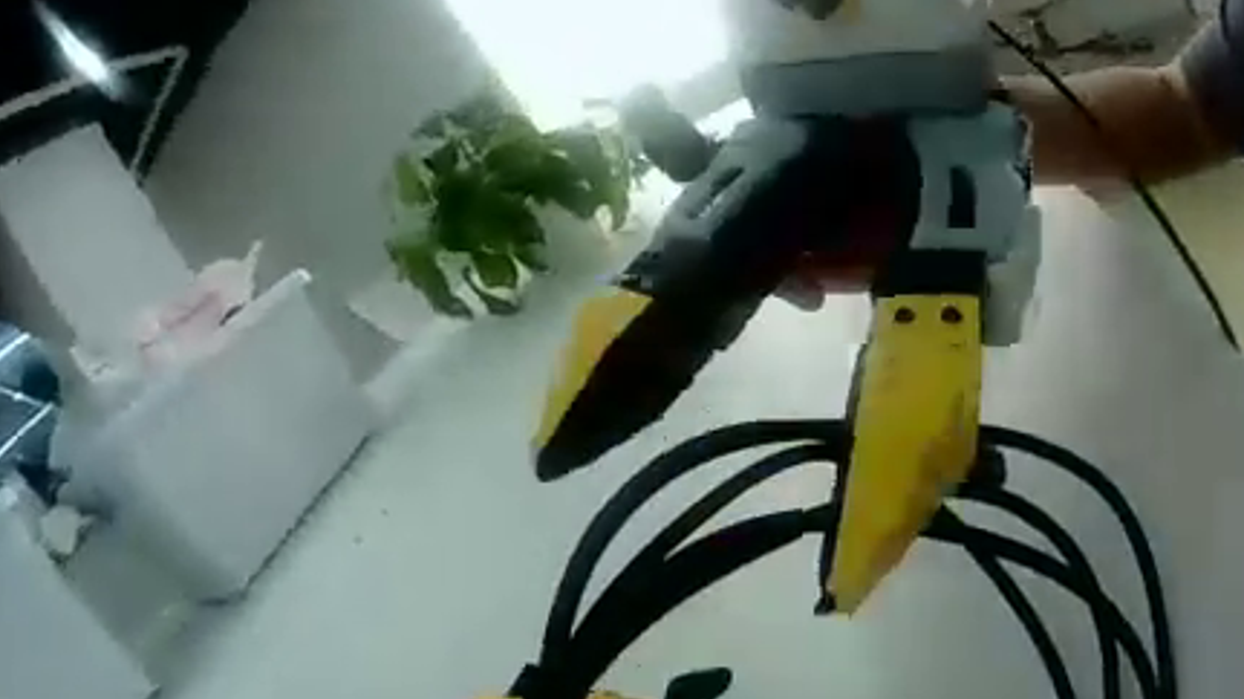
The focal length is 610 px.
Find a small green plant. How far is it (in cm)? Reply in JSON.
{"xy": [477, 174], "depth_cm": 83.6}
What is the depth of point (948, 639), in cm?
15.1
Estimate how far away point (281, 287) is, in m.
0.725
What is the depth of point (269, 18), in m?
2.483
